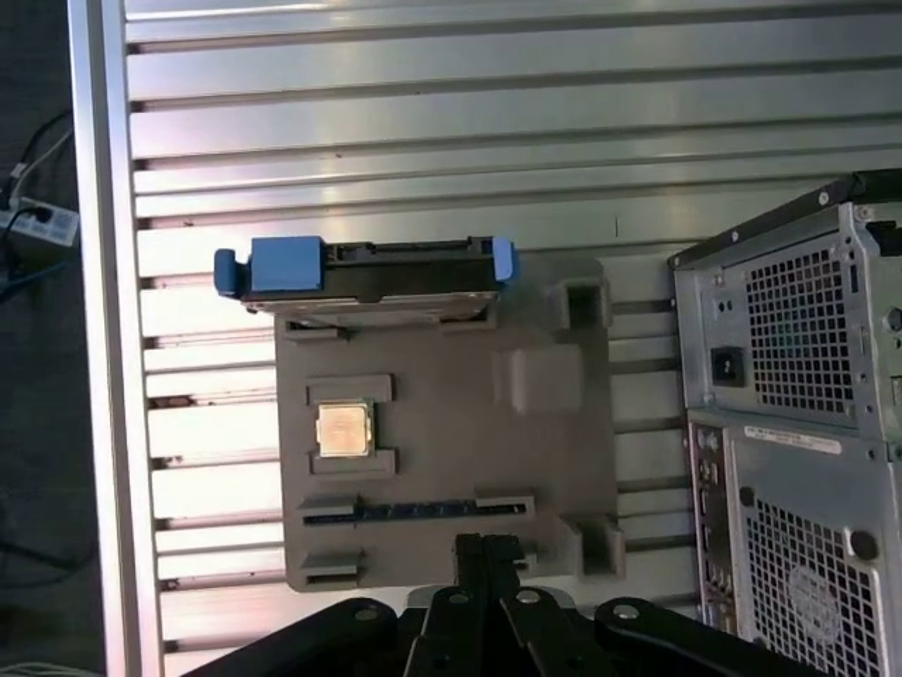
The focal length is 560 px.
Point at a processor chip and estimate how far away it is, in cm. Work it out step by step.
Location: (343, 422)
Edge pixels: (316, 429), (371, 429)
Size in the image = 371 - 316 = 55 px
True size: about 3.4 cm
Depth = focal length * true size / size in the image = 560 * 3.4 / 55 = 34.6 cm
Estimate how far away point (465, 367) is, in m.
0.364
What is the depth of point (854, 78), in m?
0.385
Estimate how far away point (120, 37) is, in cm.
37.2
